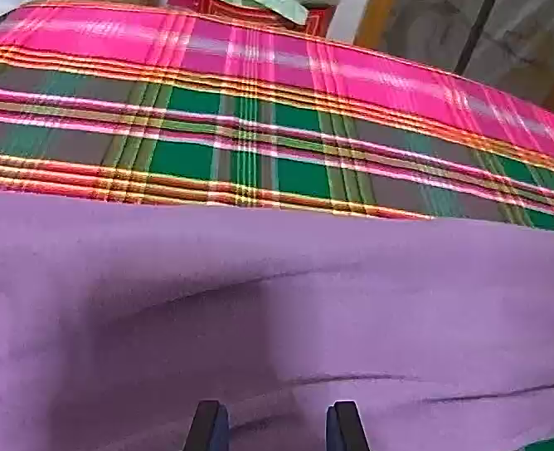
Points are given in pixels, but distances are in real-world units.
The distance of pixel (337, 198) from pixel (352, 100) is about fourteen centimetres.
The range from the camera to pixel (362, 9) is one hundred twenty-three centimetres.
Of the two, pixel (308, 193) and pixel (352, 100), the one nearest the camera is pixel (308, 193).
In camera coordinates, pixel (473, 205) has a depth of thirty-six centimetres.
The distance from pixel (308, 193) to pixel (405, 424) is sixteen centimetres.
